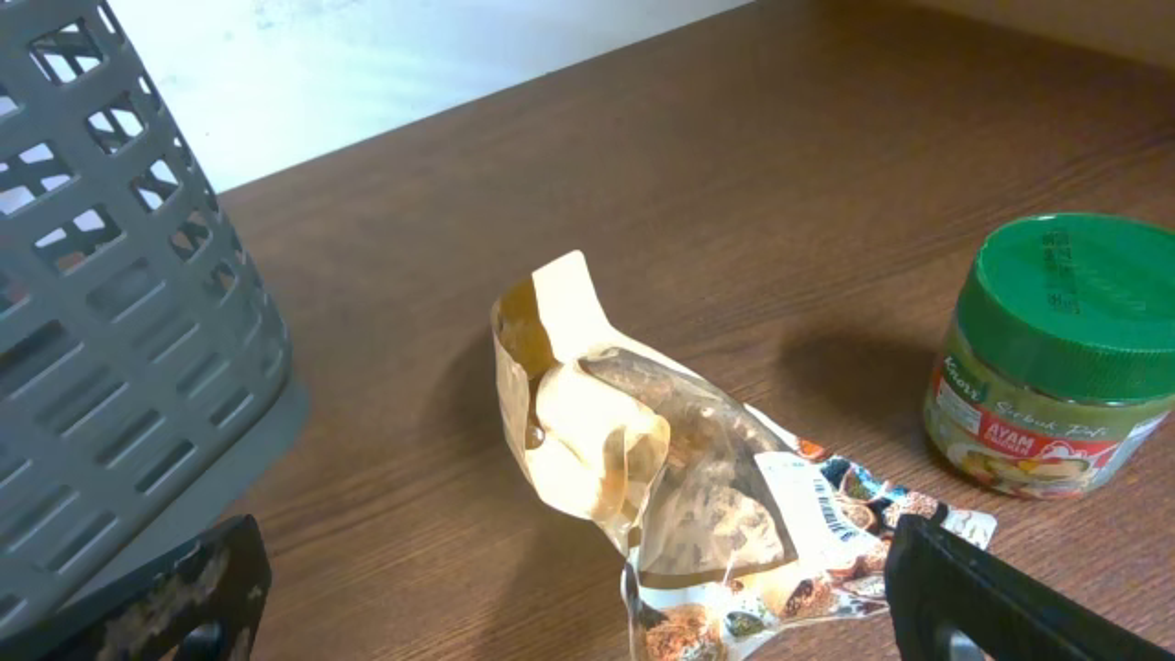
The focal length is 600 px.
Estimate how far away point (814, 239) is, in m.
0.347
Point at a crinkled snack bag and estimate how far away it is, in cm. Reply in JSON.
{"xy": [682, 480], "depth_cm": 20.6}
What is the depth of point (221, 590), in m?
0.076
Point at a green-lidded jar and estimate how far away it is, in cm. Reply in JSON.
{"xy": [1056, 358], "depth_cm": 17.5}
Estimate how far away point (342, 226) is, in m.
0.461
